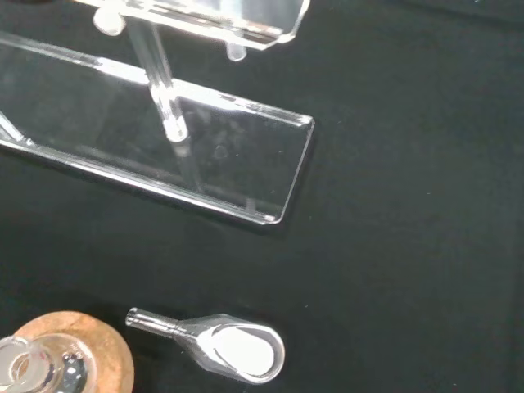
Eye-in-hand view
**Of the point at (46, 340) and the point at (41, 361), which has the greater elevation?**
point at (41, 361)

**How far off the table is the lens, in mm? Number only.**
340

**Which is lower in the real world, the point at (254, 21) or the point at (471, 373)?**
point at (471, 373)

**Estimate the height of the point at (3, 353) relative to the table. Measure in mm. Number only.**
87

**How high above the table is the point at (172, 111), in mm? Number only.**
41

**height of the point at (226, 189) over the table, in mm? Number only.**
0

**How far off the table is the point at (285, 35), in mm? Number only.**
185

